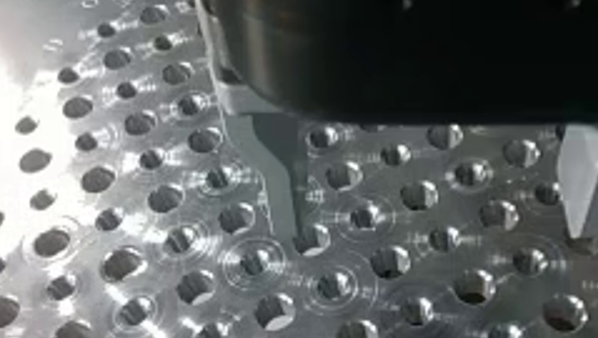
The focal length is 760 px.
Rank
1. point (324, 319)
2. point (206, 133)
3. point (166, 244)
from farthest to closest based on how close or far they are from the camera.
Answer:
point (206, 133) > point (166, 244) > point (324, 319)

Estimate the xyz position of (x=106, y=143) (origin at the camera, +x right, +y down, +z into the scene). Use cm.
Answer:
(-5.1, -0.7, 21.1)

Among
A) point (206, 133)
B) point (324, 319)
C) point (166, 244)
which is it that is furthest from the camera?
point (206, 133)

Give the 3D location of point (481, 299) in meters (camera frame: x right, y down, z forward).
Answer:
(0.041, 0.029, 0.166)

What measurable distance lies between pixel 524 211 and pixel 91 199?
108 mm

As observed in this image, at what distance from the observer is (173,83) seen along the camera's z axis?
22.3 cm

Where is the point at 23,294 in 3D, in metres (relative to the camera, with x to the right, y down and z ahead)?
(-0.064, 0.029, 0.185)

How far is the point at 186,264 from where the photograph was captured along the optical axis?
0.183 meters

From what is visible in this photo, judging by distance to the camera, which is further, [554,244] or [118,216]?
[118,216]

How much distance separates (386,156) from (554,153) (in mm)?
42

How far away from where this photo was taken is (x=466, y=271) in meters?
0.168

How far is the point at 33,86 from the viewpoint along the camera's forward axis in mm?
230

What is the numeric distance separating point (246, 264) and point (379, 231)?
0.106 feet

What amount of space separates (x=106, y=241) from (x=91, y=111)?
4.6 centimetres

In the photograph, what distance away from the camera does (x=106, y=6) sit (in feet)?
0.814

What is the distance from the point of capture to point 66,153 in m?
0.211

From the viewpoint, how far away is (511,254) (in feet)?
0.554

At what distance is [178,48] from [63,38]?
37 mm

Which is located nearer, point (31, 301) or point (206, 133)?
point (31, 301)

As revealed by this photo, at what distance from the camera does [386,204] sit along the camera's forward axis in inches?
7.21

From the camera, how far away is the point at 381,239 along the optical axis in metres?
0.177

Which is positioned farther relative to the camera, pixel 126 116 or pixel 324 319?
pixel 126 116
